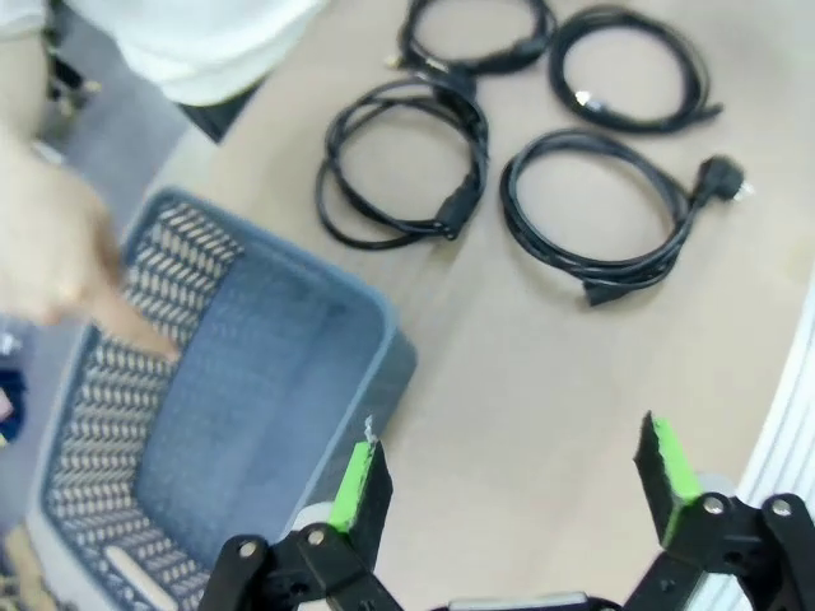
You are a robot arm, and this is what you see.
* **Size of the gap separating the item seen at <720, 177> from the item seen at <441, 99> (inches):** 0.5
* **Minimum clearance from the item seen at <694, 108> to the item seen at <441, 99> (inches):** 2.9
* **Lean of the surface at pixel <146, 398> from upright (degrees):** 3
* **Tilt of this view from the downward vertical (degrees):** 18
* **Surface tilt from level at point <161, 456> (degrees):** 1
